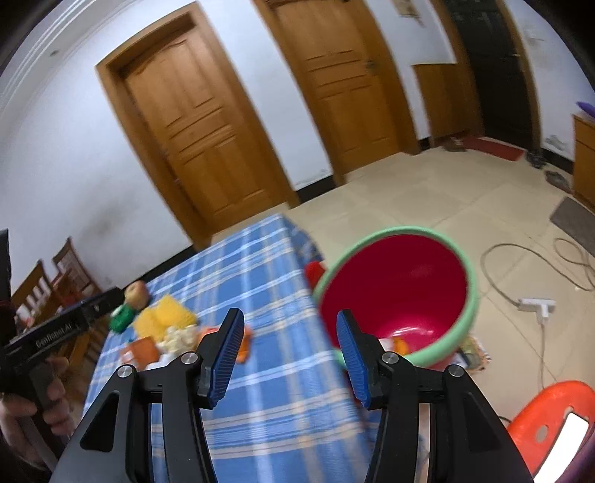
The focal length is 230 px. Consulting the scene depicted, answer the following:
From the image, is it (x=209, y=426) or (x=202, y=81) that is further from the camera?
(x=202, y=81)

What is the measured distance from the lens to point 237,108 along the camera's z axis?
5.118 ft

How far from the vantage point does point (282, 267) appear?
0.378 meters

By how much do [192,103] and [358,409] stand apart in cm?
211.7

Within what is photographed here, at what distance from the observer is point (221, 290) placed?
0.397m

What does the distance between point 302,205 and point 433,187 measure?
3.485 ft

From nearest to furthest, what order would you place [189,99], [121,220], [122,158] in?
[122,158], [189,99], [121,220]

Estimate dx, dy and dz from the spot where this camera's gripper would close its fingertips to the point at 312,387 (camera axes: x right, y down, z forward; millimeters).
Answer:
(19, 96, 72)

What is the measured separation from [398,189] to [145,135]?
2.053 metres

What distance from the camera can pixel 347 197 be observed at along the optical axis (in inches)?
66.86

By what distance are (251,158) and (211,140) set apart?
39.5cm

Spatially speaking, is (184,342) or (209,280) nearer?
(184,342)

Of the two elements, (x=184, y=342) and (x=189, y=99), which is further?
(x=189, y=99)

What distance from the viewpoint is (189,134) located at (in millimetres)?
1632

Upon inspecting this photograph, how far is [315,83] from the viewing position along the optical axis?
156.4 cm

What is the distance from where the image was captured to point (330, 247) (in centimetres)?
131.8

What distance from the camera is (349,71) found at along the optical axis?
1534 mm

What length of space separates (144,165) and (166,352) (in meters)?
1.739

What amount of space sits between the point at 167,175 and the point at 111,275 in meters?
1.215

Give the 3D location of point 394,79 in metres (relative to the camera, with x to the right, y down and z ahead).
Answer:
(0.908, -1.558, 1.449)

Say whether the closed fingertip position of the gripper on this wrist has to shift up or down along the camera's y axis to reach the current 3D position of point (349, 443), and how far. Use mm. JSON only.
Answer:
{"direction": "down", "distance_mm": 124}

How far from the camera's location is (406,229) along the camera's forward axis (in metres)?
0.341

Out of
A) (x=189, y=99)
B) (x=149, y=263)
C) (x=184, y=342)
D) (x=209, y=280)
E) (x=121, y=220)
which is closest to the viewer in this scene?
(x=184, y=342)

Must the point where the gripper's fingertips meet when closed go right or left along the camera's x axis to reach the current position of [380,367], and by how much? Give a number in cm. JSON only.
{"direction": "right", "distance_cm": 3.1}

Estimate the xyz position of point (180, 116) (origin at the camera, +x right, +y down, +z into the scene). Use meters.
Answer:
(-0.955, -1.168, 1.525)

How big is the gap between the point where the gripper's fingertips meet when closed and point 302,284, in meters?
0.198

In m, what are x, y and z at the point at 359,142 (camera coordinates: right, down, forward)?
(0.632, -1.056, 1.933)
